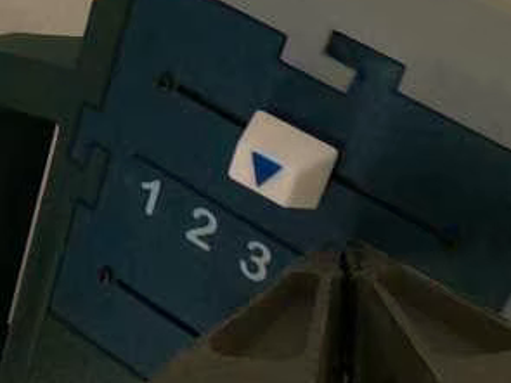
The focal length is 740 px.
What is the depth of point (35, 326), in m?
0.201
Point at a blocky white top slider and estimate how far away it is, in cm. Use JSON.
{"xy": [283, 162], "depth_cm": 14.1}
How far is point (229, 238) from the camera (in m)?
0.168
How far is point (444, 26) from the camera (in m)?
0.154
